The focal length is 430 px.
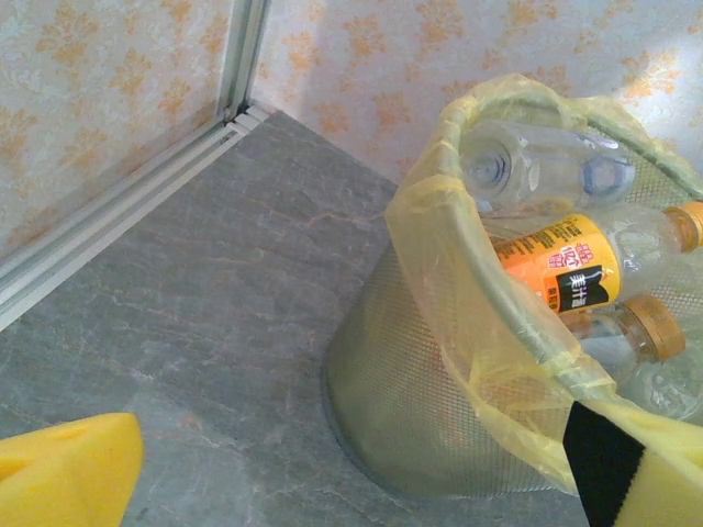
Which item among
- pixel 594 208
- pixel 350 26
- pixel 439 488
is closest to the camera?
pixel 594 208

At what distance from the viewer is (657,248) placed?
26.9 cm

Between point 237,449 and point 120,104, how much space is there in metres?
0.369

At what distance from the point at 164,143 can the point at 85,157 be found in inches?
5.17

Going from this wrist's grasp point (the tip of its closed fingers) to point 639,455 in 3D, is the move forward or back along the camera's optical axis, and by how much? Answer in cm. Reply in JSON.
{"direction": "back", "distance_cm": 2.3}

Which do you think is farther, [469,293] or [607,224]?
[607,224]

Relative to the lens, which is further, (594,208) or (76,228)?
(76,228)

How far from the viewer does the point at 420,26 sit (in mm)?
496

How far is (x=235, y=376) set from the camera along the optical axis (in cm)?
40.4

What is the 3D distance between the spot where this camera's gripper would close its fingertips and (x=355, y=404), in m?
0.271

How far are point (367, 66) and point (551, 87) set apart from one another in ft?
0.731

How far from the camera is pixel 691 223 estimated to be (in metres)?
0.272

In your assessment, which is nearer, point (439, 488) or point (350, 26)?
point (439, 488)

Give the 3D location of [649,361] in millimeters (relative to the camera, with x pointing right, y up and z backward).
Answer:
(189, -61, -266)

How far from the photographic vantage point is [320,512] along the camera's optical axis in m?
0.366

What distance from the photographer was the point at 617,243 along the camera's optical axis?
0.854ft

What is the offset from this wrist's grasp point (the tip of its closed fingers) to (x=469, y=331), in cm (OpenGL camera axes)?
(5.5, 0.4, -10.3)

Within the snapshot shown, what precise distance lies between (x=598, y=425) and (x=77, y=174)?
20.41 inches

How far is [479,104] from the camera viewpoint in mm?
271

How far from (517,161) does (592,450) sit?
0.166m

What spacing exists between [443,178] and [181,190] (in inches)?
14.84

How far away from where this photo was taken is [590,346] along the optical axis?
268mm

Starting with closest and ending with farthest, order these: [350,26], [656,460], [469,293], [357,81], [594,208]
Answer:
[656,460] < [469,293] < [594,208] < [350,26] < [357,81]

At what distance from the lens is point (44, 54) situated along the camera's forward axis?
0.343 m

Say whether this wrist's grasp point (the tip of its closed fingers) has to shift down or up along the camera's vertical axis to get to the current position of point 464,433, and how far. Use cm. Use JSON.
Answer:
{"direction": "down", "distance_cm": 6.6}

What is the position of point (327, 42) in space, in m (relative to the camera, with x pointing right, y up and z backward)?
(-0.024, 0.286, -0.553)

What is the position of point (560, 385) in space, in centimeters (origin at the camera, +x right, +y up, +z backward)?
(8.7, -4.9, -17.3)
